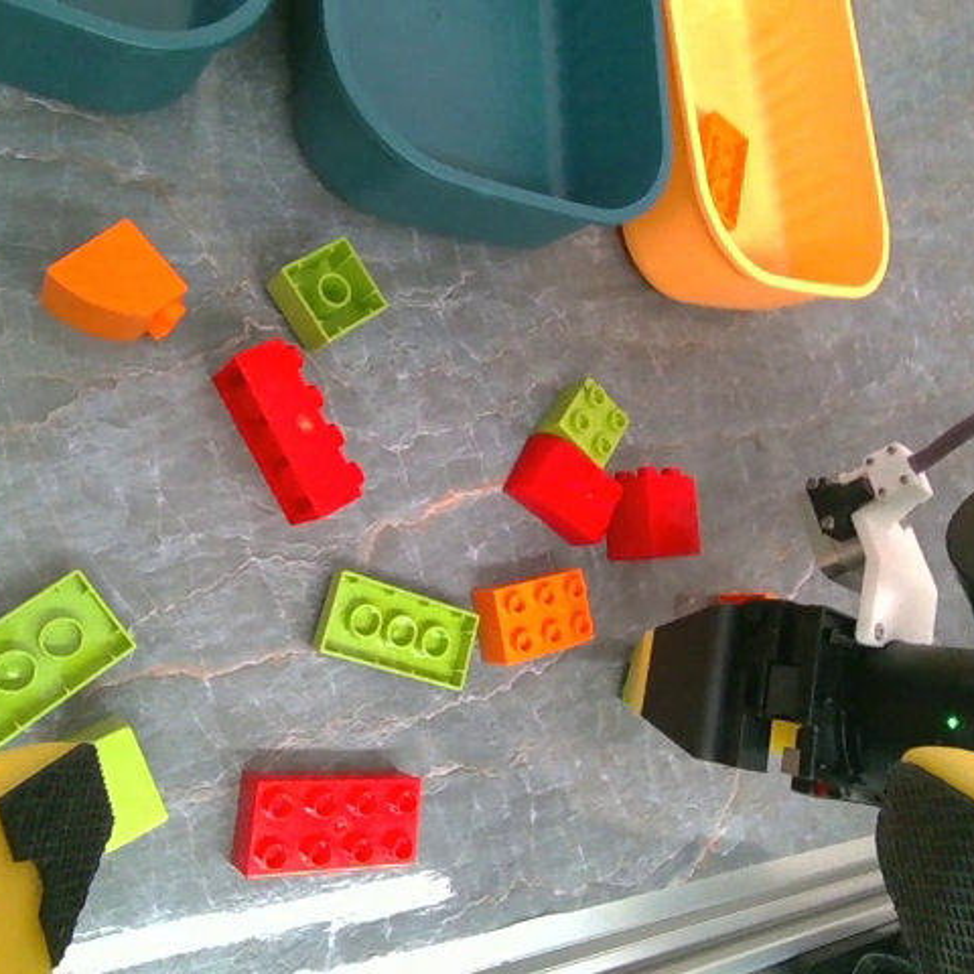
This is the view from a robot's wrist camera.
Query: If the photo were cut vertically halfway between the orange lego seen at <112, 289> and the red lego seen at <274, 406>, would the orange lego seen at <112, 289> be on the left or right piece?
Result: left
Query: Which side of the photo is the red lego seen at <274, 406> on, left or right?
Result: left
